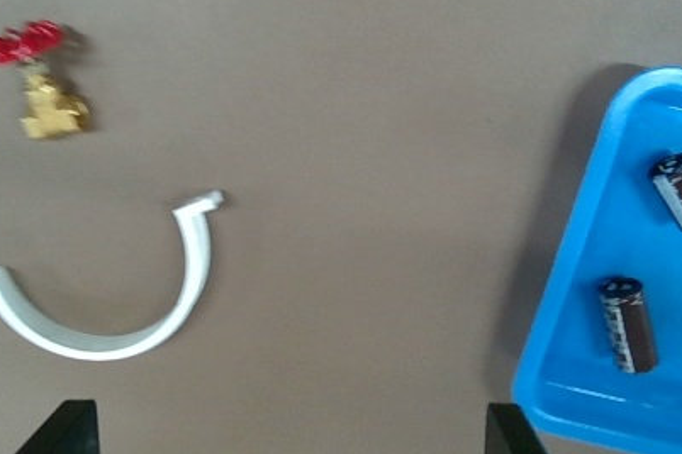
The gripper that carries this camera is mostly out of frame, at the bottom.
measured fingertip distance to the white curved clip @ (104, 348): 355 mm.
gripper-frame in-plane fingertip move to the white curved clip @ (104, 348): Left 157 mm, down 80 mm.
